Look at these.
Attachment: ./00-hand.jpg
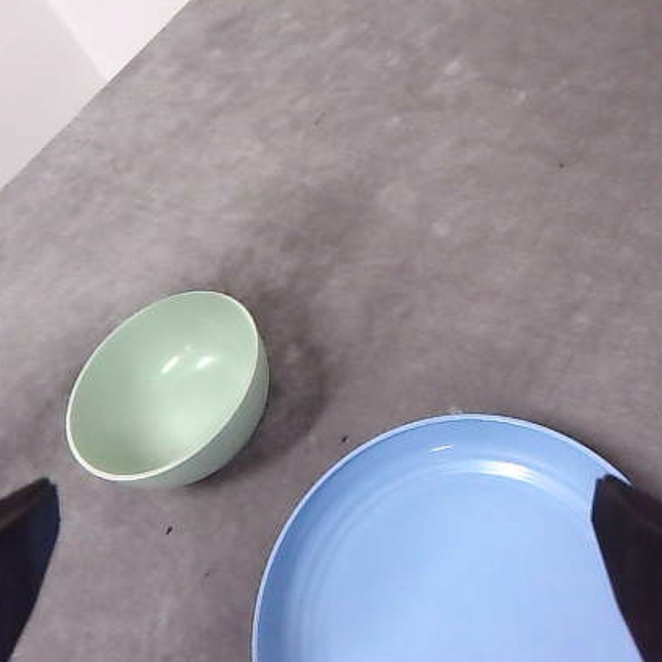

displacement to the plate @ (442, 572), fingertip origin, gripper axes right: 5.8 cm, down: 17.4 cm and forward: 18.9 cm
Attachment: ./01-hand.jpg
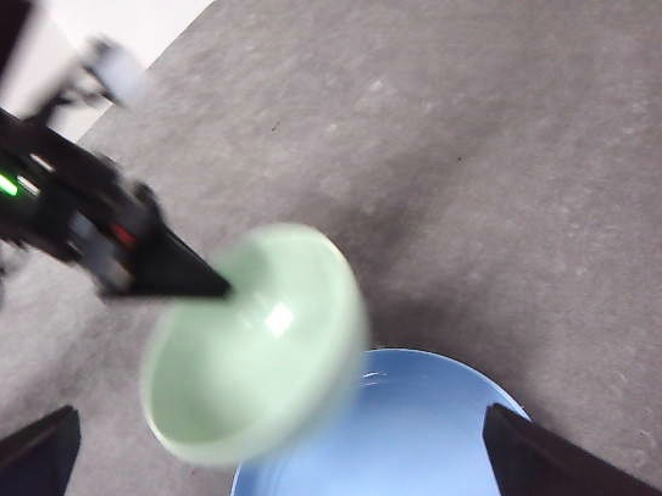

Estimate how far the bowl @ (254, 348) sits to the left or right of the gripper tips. left: 1.8 cm
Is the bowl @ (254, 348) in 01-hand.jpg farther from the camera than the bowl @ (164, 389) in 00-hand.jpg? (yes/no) no
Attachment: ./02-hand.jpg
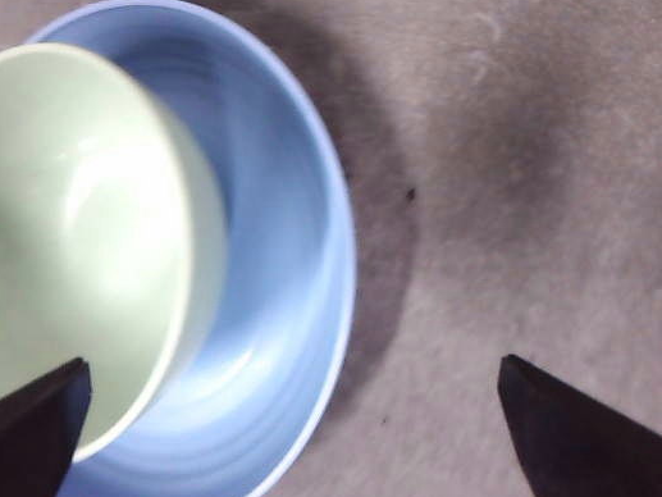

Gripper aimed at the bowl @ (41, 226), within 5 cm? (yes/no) no
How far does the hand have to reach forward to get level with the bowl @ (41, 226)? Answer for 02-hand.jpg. about 13.6 cm
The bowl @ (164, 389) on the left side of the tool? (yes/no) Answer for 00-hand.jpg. yes
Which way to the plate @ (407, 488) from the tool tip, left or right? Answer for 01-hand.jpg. right
